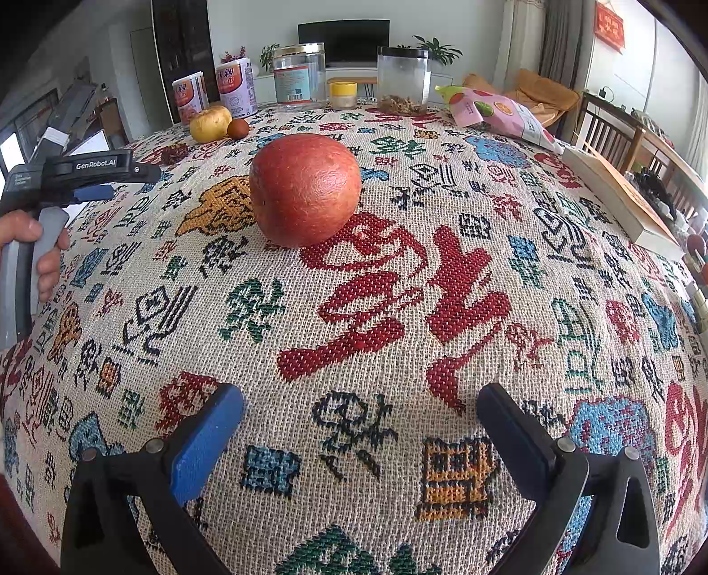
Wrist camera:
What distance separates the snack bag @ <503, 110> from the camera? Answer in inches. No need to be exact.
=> Somewhere near 12 in.
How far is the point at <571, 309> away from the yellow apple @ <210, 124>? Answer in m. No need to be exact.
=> Straight line: 0.46 m.
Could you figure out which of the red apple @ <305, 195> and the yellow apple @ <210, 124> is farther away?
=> The yellow apple is further.
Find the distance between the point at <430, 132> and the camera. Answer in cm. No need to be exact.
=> About 32 cm from the camera.
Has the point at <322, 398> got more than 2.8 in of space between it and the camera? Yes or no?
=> Yes
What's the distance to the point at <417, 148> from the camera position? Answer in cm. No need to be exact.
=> Its depth is about 27 cm.
